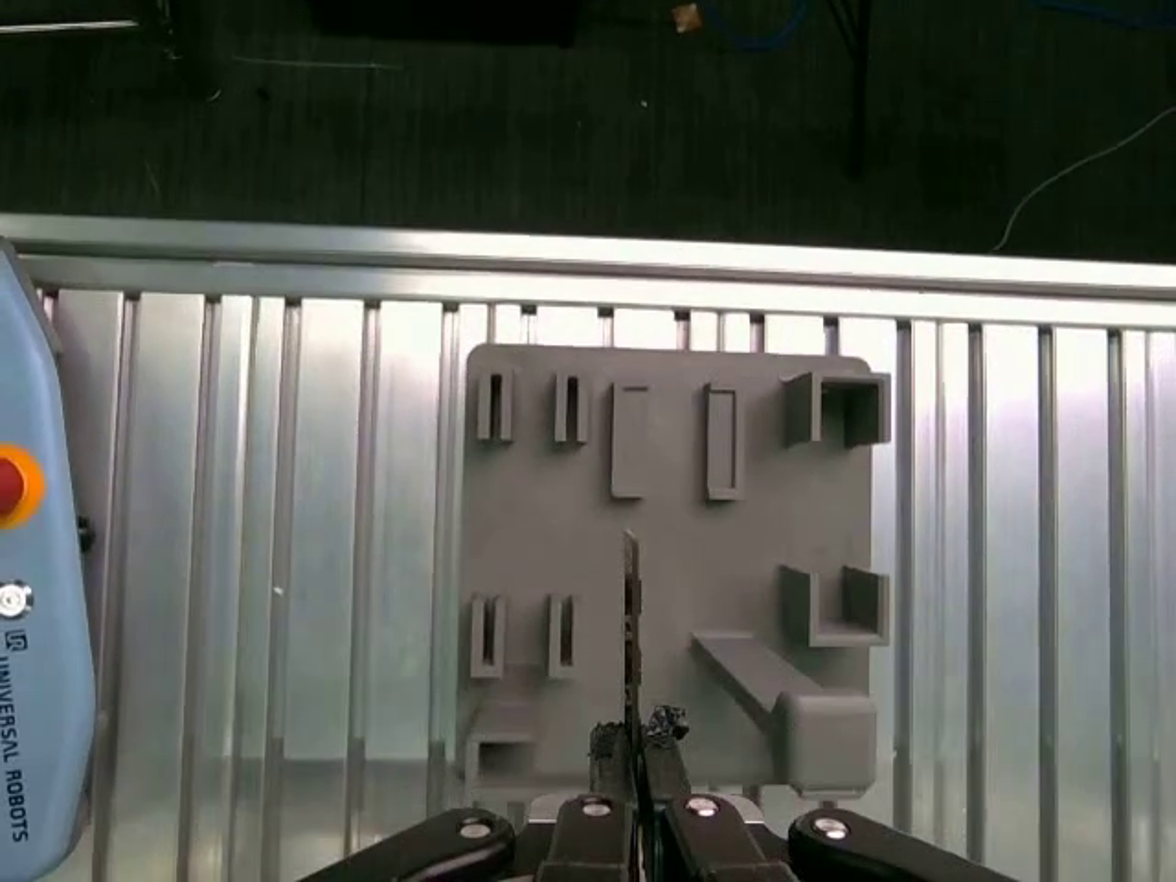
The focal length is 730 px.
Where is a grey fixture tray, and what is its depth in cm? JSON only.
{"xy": [728, 458], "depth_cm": 35.8}
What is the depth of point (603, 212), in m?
1.19
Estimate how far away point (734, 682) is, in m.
0.29
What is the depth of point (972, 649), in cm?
37.8
